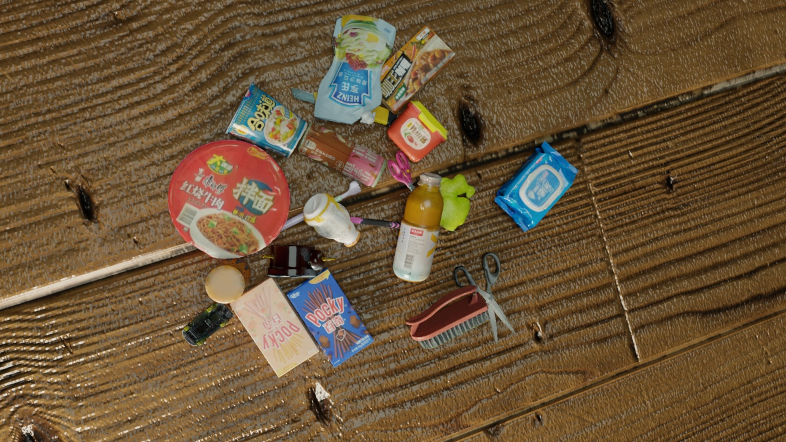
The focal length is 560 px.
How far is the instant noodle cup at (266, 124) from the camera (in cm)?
93.8
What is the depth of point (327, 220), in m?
0.932
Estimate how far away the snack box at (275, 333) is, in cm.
98.0
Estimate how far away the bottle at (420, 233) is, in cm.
97.8
